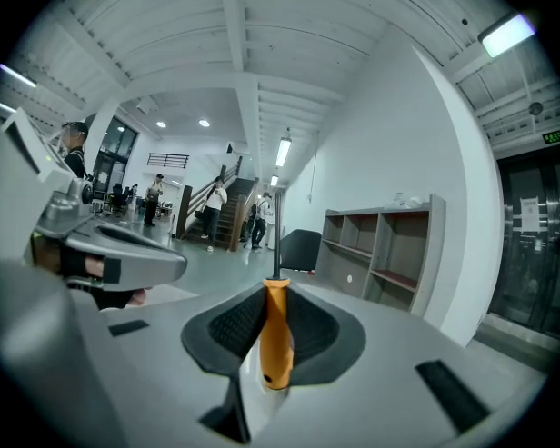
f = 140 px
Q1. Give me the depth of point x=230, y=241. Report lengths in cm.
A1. 311

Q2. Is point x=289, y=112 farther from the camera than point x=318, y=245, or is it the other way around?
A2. point x=289, y=112

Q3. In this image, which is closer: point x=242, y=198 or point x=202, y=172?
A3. point x=242, y=198

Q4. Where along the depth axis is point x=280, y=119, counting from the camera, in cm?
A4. 198

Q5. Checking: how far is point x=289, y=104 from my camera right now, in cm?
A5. 160

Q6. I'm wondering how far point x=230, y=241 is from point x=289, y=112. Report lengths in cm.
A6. 286

